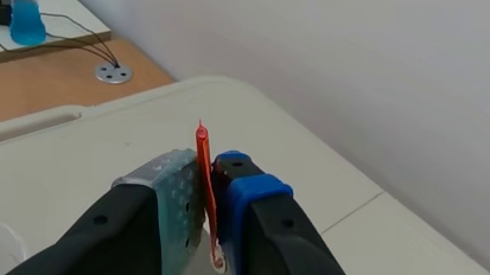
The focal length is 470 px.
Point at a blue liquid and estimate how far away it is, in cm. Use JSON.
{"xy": [27, 30], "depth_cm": 94.6}
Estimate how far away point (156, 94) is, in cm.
55.8
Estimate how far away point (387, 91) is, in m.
0.619
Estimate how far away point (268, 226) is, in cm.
9.0
